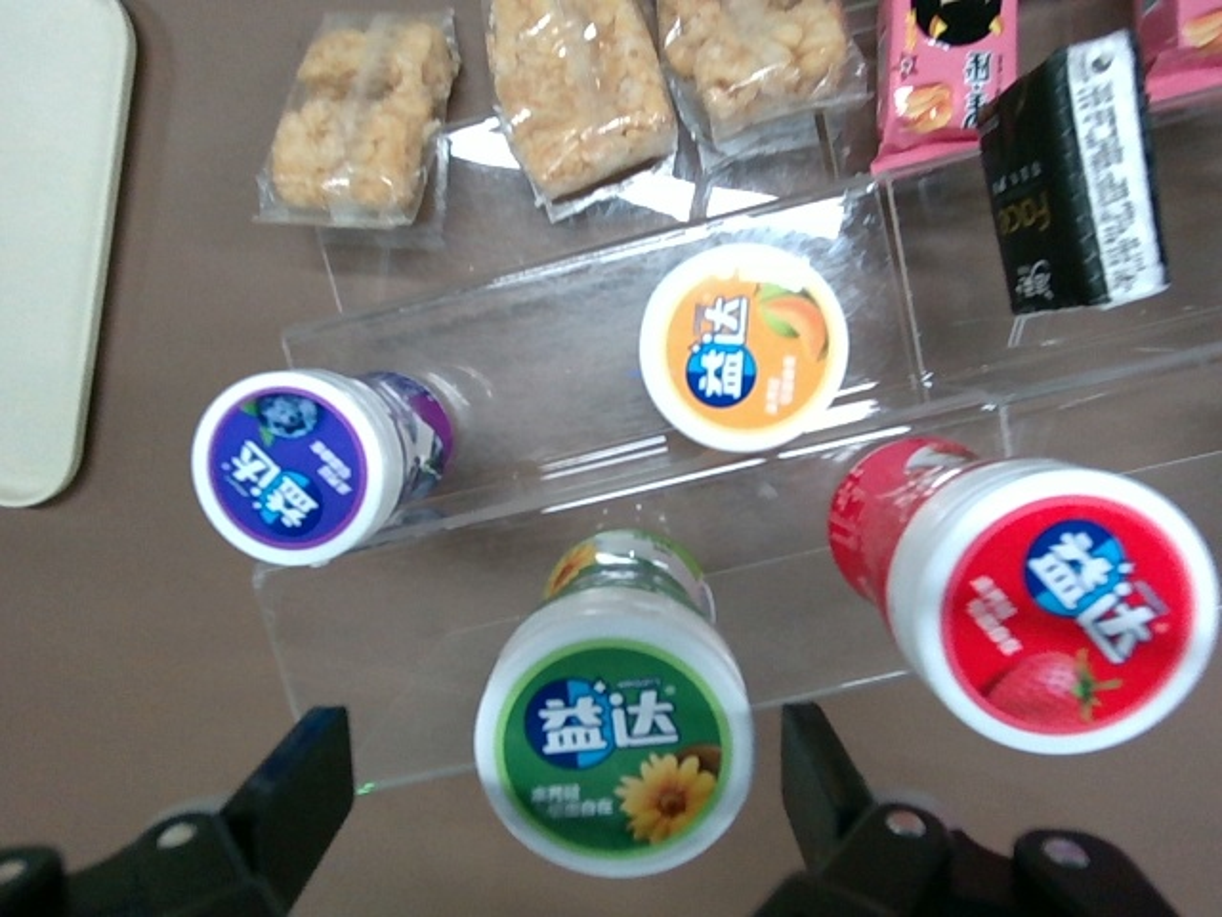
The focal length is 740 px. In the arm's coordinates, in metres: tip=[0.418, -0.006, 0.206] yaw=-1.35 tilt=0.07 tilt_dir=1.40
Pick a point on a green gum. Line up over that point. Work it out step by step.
Green gum: pixel (613, 730)
Where the gripper would land: (573, 712)
Offset right in the image ≈ 0.009 m
Offset up in the image ≈ 0.003 m
Image right, in the arm's axes = (cos(yaw), sin(yaw)) = (cos(-1.35), sin(-1.35)) = (0.219, -0.976)
Image up, in the arm's axes = (-sin(yaw), cos(yaw)) = (0.976, 0.219)
Move = offset right × image right + offset up × image up = 0.009 × (0.219, -0.976) + 0.003 × (0.976, 0.219) = (0.005, -0.008) m
New position = tip + move = (0.418, -0.006) + (0.005, -0.008) = (0.423, -0.014) m
Length of the move = √(0.005² + (-0.008)²) = 0.009 m
Lined up before the move (within 0.02 m)? 0.009 < 0.02, so yes
